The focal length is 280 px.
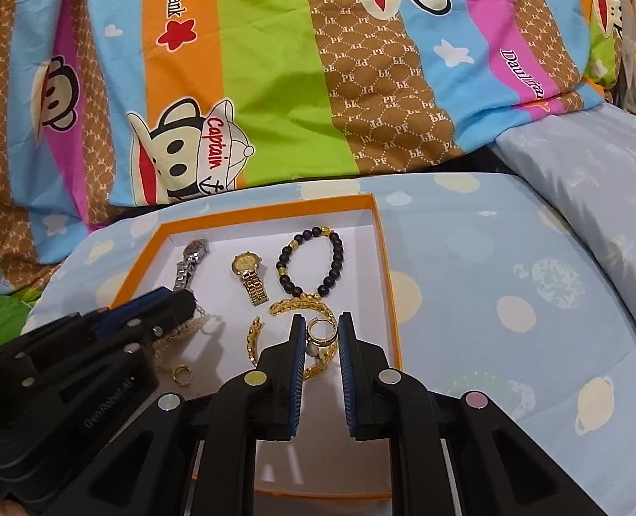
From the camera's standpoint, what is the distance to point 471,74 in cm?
30.7

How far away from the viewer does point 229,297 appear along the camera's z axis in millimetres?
206

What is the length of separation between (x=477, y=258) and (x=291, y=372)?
0.17 m

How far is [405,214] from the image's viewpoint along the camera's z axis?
0.24 metres

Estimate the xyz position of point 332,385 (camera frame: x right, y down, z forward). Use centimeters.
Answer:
(0.8, 7.1, 14.6)

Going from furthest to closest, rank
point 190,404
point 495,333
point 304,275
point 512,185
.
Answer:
point 512,185 > point 304,275 > point 495,333 > point 190,404

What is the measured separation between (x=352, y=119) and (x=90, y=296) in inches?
14.91

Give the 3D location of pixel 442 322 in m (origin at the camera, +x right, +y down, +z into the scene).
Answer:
(0.077, 0.040, 0.160)

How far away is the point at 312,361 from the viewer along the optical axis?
158 millimetres

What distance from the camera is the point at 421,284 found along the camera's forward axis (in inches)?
7.24

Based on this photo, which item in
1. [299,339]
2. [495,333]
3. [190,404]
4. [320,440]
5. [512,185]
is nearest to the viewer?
[190,404]

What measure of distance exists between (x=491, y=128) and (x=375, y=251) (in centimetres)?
23.9

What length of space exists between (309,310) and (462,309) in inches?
3.95

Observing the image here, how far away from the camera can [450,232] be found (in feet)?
0.70

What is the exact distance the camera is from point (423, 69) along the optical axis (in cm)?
31.8

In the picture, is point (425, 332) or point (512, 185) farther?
point (512, 185)

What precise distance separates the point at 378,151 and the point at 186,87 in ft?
0.99

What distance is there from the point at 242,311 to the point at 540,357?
0.660ft

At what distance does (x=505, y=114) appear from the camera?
0.913 ft

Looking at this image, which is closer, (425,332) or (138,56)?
(425,332)

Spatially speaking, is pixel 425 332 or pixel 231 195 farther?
pixel 231 195

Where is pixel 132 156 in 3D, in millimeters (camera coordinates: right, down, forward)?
(-305, -165, 371)

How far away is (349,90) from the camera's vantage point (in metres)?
0.33
